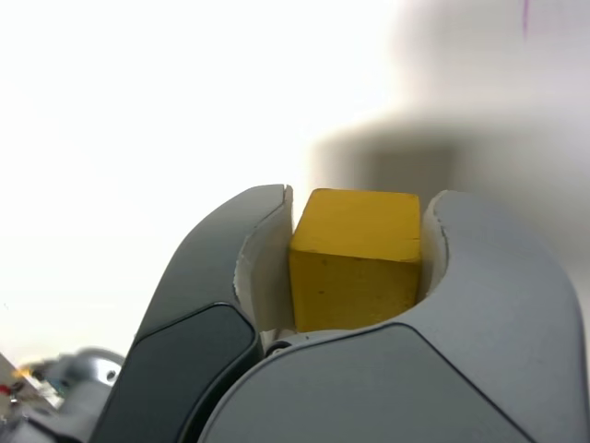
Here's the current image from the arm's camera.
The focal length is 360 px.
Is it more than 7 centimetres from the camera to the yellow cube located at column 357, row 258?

yes

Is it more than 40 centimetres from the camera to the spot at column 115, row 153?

no

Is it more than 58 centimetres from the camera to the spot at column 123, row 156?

no

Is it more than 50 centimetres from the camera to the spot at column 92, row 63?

no

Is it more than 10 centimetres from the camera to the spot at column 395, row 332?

no

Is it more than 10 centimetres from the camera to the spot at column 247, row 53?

yes

